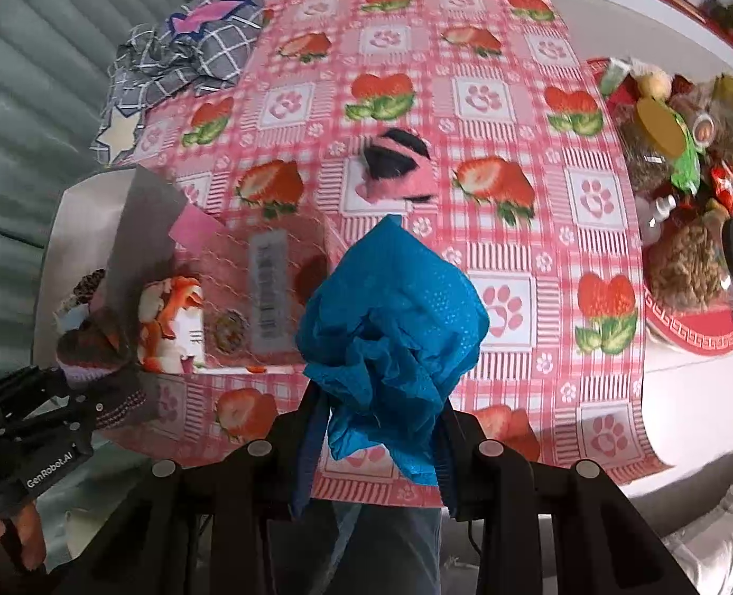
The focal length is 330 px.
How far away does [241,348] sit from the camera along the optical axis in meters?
0.155

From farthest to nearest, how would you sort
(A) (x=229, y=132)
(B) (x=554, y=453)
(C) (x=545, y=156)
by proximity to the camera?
(A) (x=229, y=132)
(C) (x=545, y=156)
(B) (x=554, y=453)

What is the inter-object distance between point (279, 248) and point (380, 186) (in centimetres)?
15.8

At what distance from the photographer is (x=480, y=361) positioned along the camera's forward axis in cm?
27.9

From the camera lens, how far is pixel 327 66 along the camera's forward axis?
357mm

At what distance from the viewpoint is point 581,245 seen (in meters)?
0.277

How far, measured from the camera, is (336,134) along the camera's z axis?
33.6 centimetres

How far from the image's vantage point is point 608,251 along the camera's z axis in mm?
270

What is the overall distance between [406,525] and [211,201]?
474mm

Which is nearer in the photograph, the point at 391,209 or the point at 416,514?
the point at 391,209

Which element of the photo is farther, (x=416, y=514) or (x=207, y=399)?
(x=416, y=514)

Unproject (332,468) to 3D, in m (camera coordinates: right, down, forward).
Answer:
(-0.032, 0.155, 0.268)

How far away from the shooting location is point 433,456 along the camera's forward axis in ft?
0.333

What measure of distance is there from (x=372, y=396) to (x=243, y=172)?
33.9 centimetres

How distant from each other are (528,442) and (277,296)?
0.254 meters

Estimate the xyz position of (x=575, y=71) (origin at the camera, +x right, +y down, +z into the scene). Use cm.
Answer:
(28.4, -31.6, 29.8)

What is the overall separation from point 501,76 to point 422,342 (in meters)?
0.397

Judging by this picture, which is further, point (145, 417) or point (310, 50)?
point (310, 50)

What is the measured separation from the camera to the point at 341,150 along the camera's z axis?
332mm

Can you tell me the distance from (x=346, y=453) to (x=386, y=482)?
17.0 centimetres

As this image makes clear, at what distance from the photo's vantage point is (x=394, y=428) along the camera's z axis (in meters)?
0.103

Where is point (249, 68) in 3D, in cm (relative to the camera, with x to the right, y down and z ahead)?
(-18.0, -34.7, 38.2)

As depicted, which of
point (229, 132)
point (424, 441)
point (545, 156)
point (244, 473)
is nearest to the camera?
point (244, 473)
